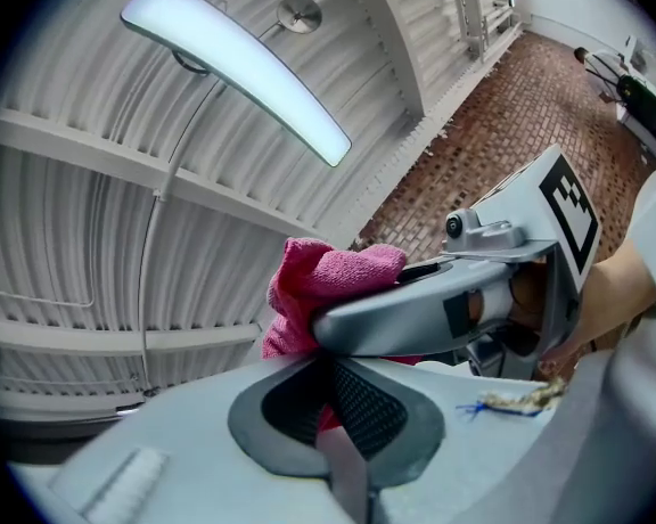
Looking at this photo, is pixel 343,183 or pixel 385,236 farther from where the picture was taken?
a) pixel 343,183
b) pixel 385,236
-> a
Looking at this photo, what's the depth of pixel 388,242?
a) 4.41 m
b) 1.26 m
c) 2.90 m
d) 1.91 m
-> b
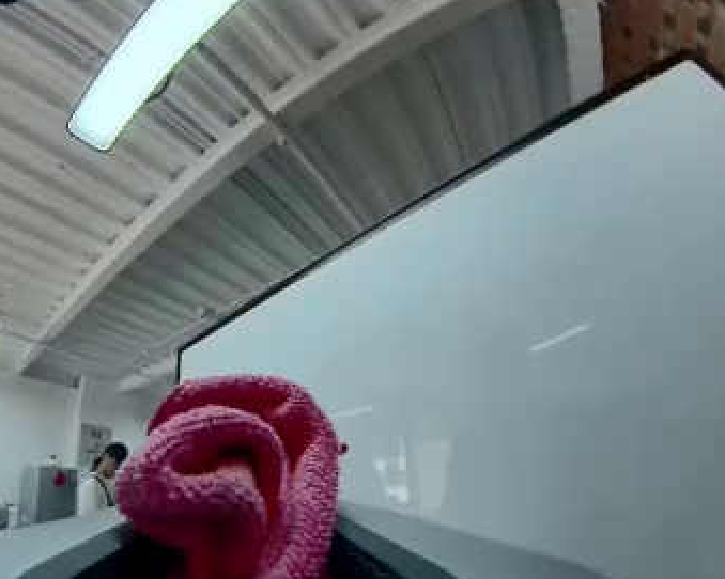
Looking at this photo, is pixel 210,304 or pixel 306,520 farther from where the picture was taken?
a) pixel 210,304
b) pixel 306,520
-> a
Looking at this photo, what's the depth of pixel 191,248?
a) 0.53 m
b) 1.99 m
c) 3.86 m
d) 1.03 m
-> b
